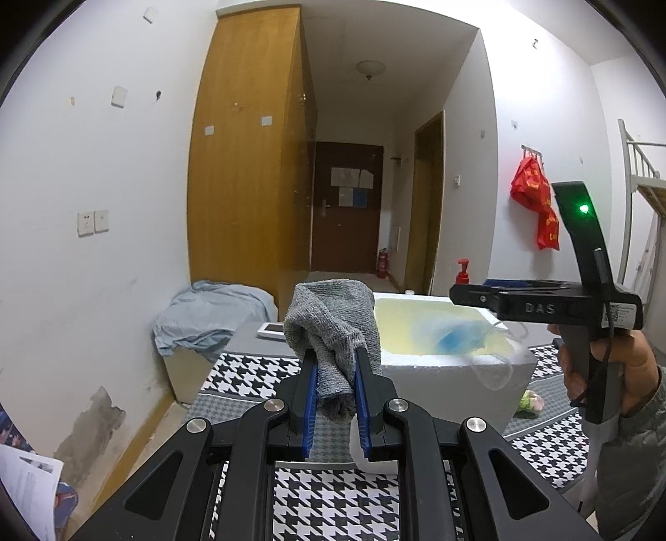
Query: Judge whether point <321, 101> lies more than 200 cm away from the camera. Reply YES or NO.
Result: YES
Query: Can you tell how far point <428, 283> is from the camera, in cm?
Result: 245.9 cm
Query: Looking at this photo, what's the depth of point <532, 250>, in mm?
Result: 1335 mm
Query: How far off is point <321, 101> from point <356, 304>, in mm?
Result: 3847 mm
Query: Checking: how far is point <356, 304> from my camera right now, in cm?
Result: 13.5 cm
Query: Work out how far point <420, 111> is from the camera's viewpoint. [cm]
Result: 229.8 cm
